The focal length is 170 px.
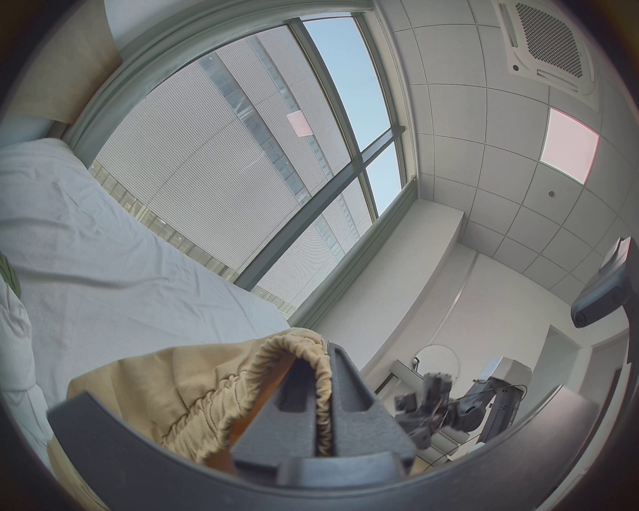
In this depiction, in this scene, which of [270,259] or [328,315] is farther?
[328,315]

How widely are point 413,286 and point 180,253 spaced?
2.21 m

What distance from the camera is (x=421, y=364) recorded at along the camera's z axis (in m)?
1.90

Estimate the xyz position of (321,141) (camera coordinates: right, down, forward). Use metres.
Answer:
(0.022, -1.007, 1.341)

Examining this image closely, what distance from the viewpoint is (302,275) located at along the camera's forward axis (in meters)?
1.77

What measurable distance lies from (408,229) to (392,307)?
1133 mm

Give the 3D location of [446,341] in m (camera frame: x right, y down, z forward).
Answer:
(1.782, 1.201, 1.915)

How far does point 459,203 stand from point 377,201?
1222mm

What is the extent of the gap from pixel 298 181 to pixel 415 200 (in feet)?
6.71

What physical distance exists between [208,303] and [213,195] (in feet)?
2.40

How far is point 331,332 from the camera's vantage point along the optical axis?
1.94m

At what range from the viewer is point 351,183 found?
1707 mm

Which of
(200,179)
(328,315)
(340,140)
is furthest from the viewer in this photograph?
(328,315)

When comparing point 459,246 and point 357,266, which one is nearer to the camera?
point 357,266

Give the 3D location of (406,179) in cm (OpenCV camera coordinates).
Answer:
(134.7, -117.8, 234.3)

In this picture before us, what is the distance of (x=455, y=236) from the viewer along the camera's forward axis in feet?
6.89

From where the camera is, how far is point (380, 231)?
6.961ft

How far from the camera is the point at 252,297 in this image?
1276mm

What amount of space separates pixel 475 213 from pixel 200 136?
121.34 inches

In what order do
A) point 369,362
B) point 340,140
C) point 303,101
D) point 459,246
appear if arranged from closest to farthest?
point 303,101
point 340,140
point 369,362
point 459,246

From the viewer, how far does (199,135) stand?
0.78 metres

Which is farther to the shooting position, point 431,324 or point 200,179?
point 431,324

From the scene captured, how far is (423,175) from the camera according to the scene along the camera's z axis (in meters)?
2.09
